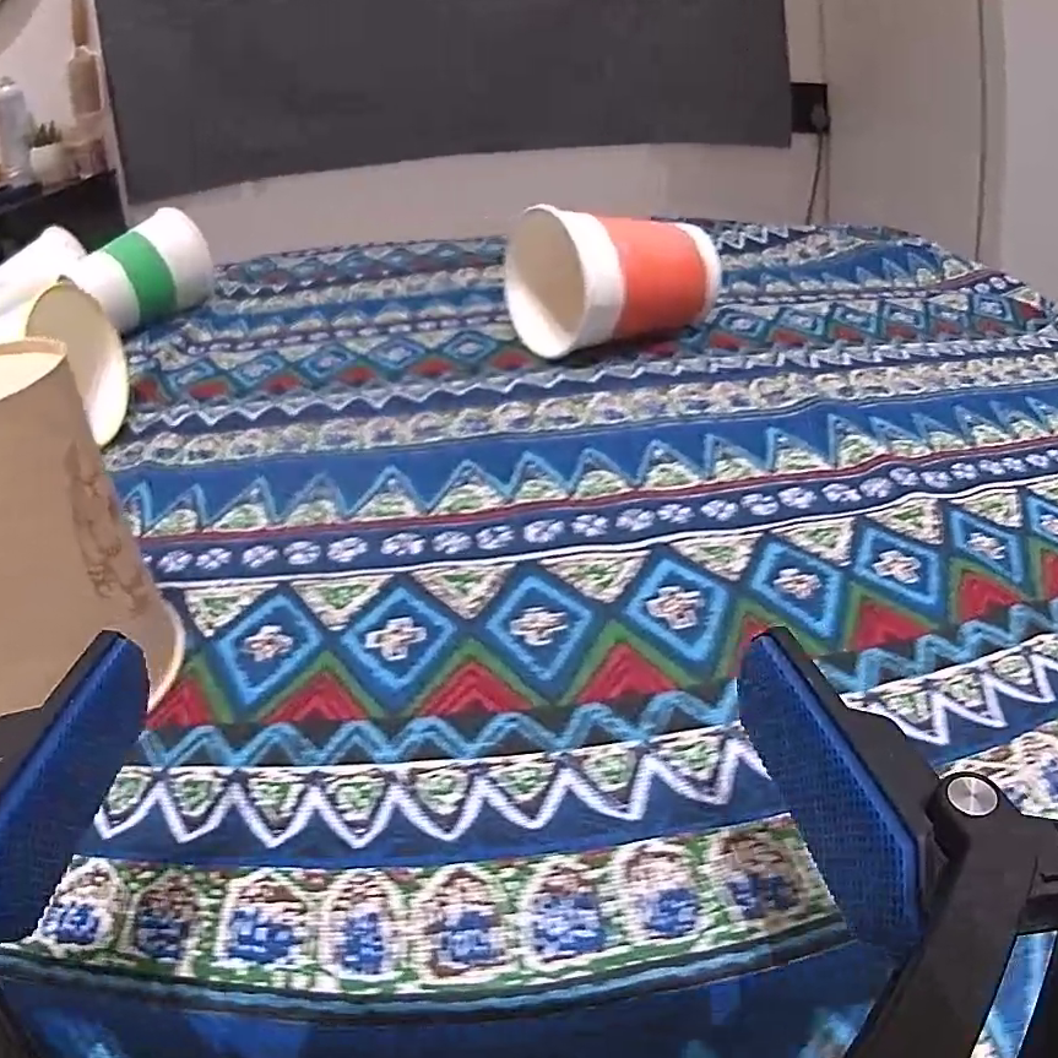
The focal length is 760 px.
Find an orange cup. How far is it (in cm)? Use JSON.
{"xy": [581, 278], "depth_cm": 33.6}
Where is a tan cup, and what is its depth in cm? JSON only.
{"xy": [16, 533], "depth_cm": 14.3}
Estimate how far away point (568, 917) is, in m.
0.114
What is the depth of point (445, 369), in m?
0.357
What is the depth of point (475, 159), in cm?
117.9
